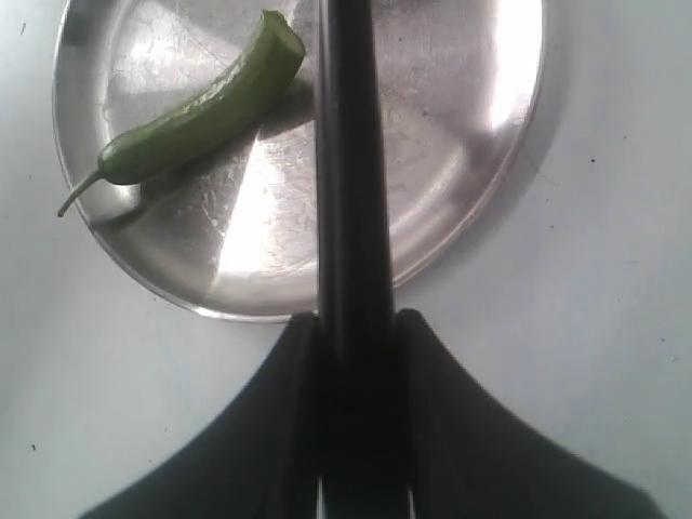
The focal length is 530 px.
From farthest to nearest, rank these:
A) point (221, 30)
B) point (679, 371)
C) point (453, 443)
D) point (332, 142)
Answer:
point (221, 30) > point (679, 371) > point (332, 142) > point (453, 443)

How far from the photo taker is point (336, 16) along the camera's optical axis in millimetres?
125

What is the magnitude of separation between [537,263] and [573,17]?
124mm

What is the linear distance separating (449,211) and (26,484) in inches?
11.06

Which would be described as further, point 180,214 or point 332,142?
point 180,214

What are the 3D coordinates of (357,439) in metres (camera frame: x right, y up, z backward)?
(0.002, -0.039, -0.103)

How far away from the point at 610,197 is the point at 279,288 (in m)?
0.16

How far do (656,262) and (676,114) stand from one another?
6.9cm

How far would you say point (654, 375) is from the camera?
0.23 metres

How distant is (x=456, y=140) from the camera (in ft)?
0.84

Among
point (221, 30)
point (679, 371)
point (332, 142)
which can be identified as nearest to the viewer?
point (332, 142)

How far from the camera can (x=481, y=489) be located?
2.42 inches

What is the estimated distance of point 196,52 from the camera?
30.8cm

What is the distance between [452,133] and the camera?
0.844ft

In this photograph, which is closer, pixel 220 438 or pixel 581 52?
pixel 220 438

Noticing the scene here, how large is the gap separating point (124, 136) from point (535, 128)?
20.7 cm

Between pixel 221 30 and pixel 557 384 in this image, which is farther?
pixel 221 30

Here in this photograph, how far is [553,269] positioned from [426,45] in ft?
0.41

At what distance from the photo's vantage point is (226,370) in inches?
11.00

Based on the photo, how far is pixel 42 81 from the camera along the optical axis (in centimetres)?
35.5

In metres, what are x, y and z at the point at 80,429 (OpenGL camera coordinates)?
(-0.147, -0.109, -0.300)

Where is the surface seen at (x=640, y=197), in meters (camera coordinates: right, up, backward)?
(0.133, 0.017, -0.241)

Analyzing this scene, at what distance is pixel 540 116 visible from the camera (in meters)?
0.26
